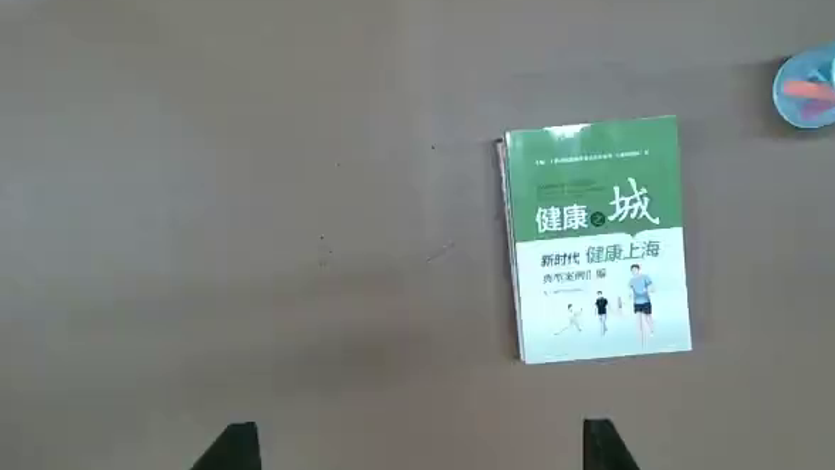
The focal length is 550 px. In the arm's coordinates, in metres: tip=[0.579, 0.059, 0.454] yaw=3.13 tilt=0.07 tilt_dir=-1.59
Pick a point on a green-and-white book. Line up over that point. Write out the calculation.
Green-and-white book: pixel (597, 239)
Going straight down, the gripper lands at: (450, 262)
Offset right in the picture ~ 0.151 m
Offset up in the picture ~ 0.026 m
Picture right, in the arm's axes = (cos(yaw), sin(yaw)) = (cos(3.13), sin(3.13)) = (-1.000, 0.012)
Picture up, in the arm's axes = (-sin(yaw), cos(yaw)) = (-0.012, -1.000)
Move = offset right * picture right + offset up * picture up = 0.151 * (-1.000, 0.012) + 0.026 * (-0.012, -1.000) = (-0.151, -0.024) m
Goal = tip + move = (0.579, 0.059) + (-0.151, -0.024) = (0.428, 0.035) m
Distance to move = sqrt((-0.151)**2 + (-0.024)**2) = 0.153 m
Already lined up (within 0.02 m)? 0.153 >= 0.02, so no
